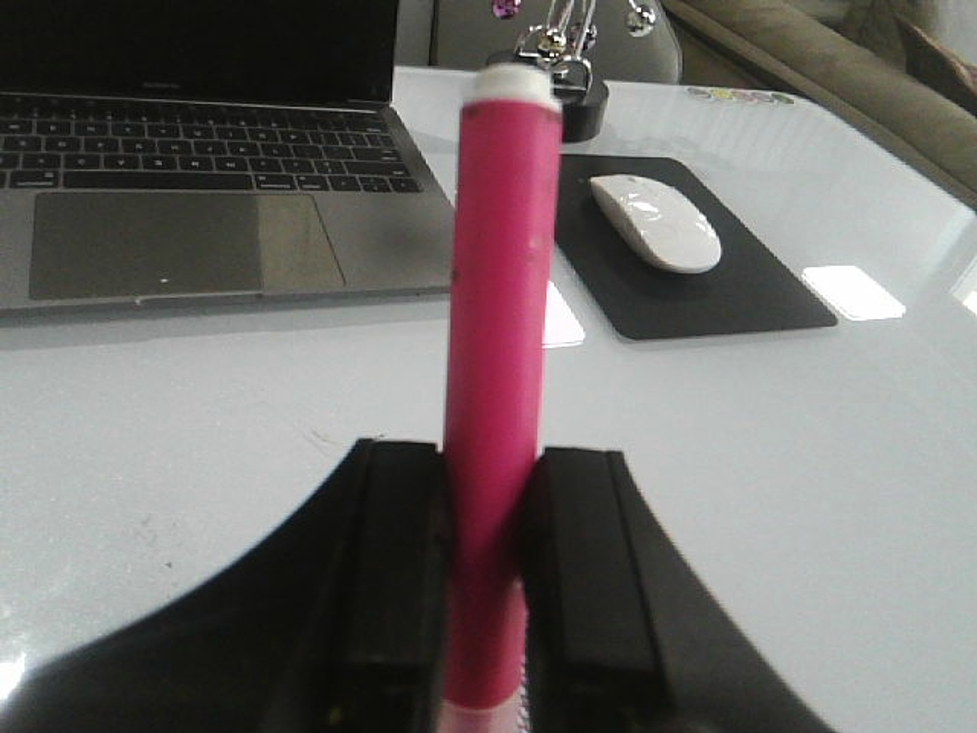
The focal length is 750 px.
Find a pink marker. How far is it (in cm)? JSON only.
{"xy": [510, 118], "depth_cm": 9.6}
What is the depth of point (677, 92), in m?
0.74
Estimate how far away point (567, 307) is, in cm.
42.6
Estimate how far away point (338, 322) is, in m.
0.37
